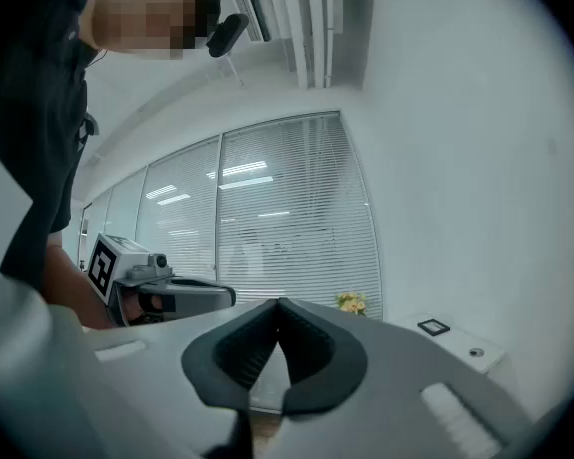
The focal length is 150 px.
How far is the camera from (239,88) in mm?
1375

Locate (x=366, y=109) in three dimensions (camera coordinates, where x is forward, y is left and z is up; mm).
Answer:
(1070, -738, 1081)

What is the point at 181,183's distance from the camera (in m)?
1.247

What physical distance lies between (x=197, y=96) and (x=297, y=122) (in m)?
1.668

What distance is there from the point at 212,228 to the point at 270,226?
0.469 metres

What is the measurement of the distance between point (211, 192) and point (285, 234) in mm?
727

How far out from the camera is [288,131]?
1166 mm

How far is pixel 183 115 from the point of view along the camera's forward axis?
1.455m

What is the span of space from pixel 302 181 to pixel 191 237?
99.9 centimetres

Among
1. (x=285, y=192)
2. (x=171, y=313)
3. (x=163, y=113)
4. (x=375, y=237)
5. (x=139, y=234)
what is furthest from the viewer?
(x=163, y=113)

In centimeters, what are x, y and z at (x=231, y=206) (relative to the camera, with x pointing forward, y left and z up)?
(111.6, 42.9, 17.7)

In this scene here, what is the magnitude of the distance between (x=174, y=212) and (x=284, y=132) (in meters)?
1.242

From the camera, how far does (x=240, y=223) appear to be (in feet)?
3.541

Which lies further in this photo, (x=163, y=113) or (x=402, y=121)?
(x=163, y=113)

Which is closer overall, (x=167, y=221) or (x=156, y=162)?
(x=167, y=221)

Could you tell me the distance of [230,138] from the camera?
49.29 inches

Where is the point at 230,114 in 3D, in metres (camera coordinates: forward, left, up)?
(1.297, 0.588, 1.219)

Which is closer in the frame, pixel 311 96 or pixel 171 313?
pixel 171 313

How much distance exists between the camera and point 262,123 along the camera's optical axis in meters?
1.211

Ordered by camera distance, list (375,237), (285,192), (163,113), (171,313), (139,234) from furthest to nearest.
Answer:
(163,113) > (139,234) > (285,192) > (375,237) > (171,313)

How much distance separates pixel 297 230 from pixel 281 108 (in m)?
1.188

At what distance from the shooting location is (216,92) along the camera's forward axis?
4.696ft

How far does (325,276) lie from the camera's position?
0.932 meters
